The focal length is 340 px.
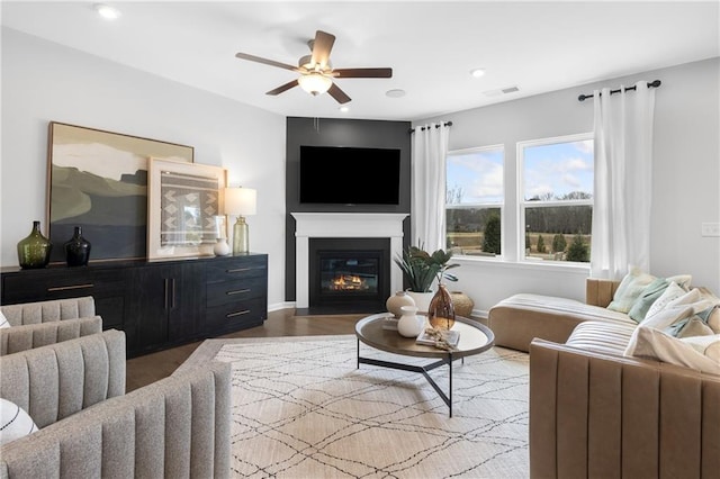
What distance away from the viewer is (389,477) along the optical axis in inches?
64.5

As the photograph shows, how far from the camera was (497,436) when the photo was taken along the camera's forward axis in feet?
6.46

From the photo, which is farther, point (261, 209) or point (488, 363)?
point (261, 209)

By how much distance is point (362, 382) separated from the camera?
2.62 m

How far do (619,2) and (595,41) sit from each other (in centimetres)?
52

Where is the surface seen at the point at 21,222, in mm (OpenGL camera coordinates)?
(-2839, 146, -2885)

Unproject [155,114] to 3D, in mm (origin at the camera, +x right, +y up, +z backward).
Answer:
(-2204, 1354, -3707)

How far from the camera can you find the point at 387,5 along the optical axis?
2436 millimetres

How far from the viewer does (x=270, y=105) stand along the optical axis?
14.8 ft

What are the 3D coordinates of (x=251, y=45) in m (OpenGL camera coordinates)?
(-0.94, 1.69, -2.98)

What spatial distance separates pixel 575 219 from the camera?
4043 millimetres

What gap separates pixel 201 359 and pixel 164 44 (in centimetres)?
280

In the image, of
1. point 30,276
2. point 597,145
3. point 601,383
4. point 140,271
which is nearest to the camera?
point 601,383

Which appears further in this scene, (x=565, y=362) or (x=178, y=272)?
(x=178, y=272)

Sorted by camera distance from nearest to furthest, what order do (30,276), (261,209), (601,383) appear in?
(601,383) → (30,276) → (261,209)

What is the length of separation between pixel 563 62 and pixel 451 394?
10.5 ft

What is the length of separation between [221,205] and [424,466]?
3581 mm

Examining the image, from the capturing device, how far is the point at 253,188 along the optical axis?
15.3 ft

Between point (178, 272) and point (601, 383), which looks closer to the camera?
point (601, 383)

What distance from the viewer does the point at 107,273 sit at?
293 centimetres

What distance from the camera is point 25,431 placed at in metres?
0.97

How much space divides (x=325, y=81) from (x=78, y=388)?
2557 millimetres

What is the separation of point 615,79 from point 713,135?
104 centimetres
